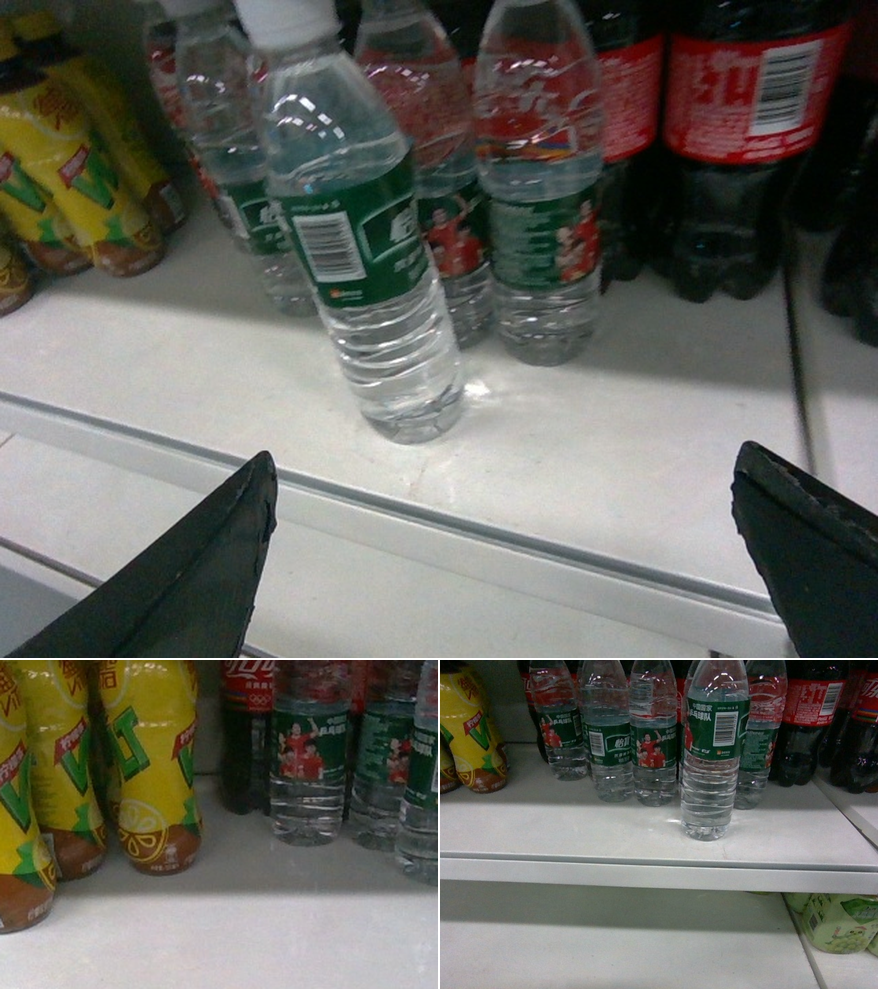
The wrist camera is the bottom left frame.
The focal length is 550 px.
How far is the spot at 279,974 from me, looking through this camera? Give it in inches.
Looks like 12.6in.

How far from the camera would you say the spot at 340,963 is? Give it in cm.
Its depth is about 32.9cm.

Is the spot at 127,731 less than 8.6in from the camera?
nope

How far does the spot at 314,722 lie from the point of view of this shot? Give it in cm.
Roughly 43.5cm.

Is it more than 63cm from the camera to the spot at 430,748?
nope

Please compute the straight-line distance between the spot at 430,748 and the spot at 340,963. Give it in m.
Estimated: 0.164m.

